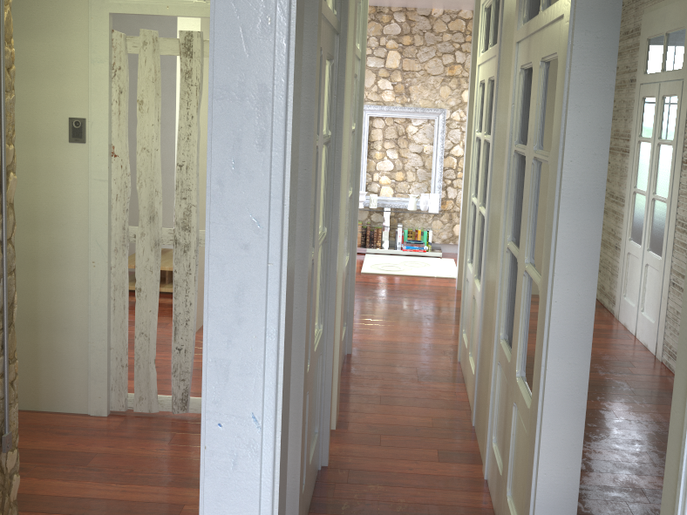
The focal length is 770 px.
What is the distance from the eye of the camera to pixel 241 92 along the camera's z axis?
3.91 feet

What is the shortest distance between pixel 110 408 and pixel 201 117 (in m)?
2.30

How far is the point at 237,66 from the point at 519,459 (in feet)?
7.38

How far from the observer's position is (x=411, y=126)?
9.46 metres

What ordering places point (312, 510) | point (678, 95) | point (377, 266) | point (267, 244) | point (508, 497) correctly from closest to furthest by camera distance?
point (267, 244) → point (508, 497) → point (312, 510) → point (678, 95) → point (377, 266)

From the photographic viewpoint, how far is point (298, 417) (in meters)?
2.56

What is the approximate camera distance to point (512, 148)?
11.3 ft

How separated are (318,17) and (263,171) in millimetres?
1271

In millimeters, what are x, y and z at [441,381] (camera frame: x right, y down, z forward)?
(649, 814, 5130)

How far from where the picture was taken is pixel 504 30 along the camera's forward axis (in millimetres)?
3903

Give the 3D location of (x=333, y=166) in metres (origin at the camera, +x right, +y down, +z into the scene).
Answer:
(-0.05, -0.42, 3.55)

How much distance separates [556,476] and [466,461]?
1.49 metres

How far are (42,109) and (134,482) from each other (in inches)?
77.6

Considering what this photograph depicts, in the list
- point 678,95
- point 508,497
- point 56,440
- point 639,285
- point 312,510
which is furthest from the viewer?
point 639,285

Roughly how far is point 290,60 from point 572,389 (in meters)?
1.68

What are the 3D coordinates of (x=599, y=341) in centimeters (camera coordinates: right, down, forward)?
(205, 67, 618)

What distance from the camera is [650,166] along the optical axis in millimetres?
6087

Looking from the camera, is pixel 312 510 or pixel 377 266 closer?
pixel 312 510

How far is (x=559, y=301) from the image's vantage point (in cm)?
243

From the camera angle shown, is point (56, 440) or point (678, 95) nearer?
point (56, 440)

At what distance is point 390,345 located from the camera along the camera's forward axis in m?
5.85

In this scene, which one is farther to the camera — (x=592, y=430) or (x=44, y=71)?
(x=592, y=430)

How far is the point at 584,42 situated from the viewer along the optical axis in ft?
7.45
